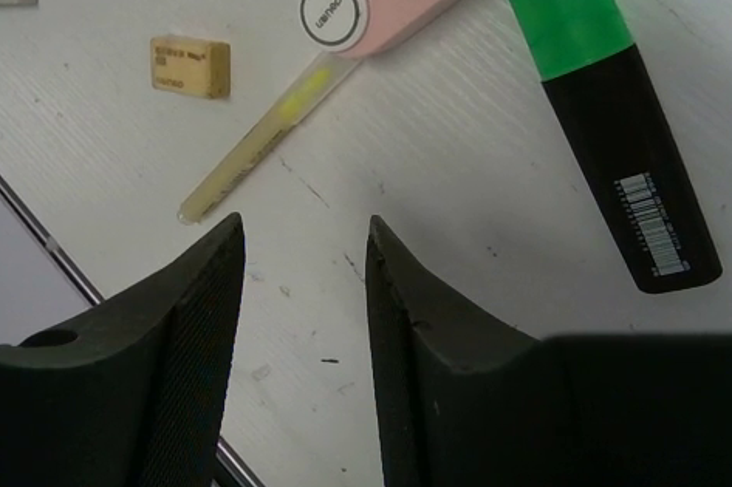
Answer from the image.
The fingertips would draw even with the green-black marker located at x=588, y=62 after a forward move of 4.7 cm.
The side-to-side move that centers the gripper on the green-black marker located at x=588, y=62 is 7.9 cm right.
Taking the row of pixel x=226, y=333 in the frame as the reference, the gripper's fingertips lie above it.
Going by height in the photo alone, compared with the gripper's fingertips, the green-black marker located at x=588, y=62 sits higher.
